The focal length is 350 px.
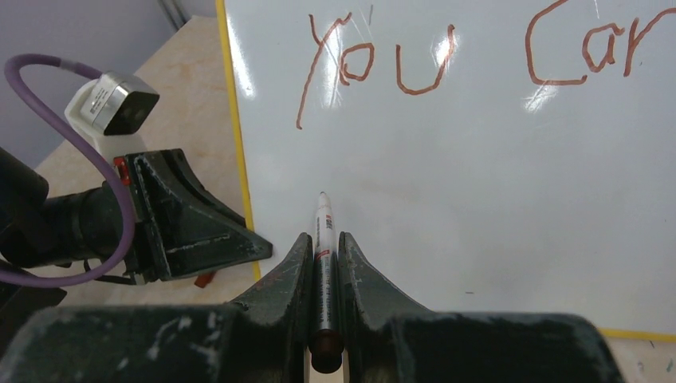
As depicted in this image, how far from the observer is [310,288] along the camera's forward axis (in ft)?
0.352

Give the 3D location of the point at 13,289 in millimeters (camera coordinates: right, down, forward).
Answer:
(-229, 67, 241)

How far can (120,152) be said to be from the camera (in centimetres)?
26.1

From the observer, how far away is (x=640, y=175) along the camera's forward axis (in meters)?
0.210

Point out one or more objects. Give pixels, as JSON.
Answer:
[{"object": "marker", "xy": [322, 230]}]

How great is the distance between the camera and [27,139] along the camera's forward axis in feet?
1.714

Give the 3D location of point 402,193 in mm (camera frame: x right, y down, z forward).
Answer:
(46, 0, 247)

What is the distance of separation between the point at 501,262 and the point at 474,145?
89mm

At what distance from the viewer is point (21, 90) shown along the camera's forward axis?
0.199 meters

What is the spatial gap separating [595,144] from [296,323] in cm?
22.4

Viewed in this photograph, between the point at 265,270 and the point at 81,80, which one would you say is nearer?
the point at 265,270

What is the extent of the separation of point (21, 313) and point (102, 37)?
1.725 ft

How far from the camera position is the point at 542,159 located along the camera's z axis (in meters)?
0.220

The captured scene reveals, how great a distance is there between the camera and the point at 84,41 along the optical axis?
1.852ft

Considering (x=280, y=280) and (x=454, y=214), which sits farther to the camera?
(x=454, y=214)

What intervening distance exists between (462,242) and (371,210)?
0.231ft

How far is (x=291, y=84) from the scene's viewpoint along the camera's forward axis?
0.238m

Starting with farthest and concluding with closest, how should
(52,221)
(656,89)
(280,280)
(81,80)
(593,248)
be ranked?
(81,80) > (52,221) > (593,248) > (656,89) > (280,280)
